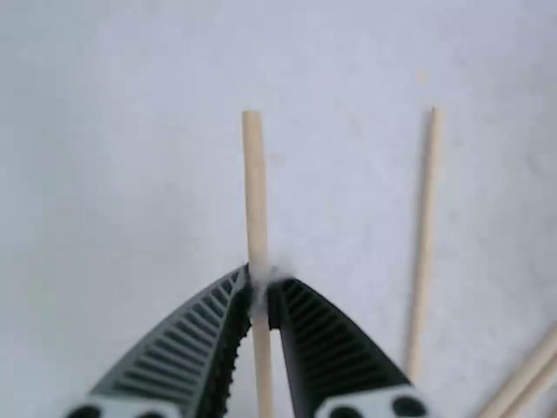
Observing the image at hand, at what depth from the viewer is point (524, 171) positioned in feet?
0.614

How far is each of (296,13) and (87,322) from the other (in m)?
0.209

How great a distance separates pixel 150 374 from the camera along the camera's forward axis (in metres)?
0.088

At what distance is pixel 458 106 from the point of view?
18.6 cm

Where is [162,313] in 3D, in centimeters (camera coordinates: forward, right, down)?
(23.0, -6.4, 6.3)

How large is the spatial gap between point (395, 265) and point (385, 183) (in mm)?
43

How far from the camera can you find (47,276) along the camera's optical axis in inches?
9.30

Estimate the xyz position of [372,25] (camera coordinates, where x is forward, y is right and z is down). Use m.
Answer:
(0.183, 0.047, -0.083)

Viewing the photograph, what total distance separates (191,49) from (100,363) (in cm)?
19.4

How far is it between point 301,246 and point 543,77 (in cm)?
13.8

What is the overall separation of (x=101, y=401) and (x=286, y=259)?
5.49 inches

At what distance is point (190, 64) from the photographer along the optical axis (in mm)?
200

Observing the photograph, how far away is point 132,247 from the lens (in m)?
0.225

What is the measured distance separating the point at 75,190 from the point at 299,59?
14.3 cm

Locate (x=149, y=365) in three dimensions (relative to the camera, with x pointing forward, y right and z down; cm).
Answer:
(9.0, -2.8, 3.6)

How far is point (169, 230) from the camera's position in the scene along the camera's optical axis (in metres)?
0.220

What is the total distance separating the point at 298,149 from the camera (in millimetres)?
199

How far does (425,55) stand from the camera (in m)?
0.184
